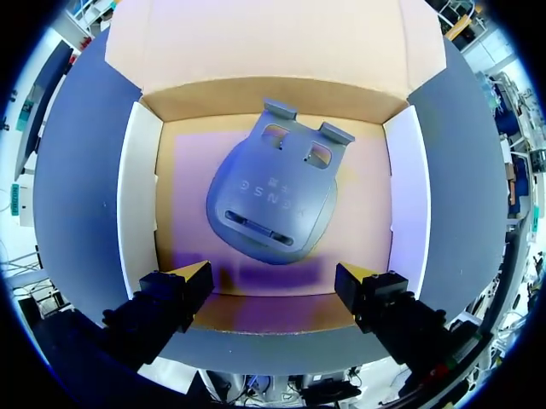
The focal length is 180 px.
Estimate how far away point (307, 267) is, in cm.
11.7
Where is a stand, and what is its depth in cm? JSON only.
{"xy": [271, 199], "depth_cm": 9.8}
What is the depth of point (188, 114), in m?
0.11
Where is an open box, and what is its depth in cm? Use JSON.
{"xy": [140, 196], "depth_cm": 10.5}
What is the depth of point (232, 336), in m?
0.12
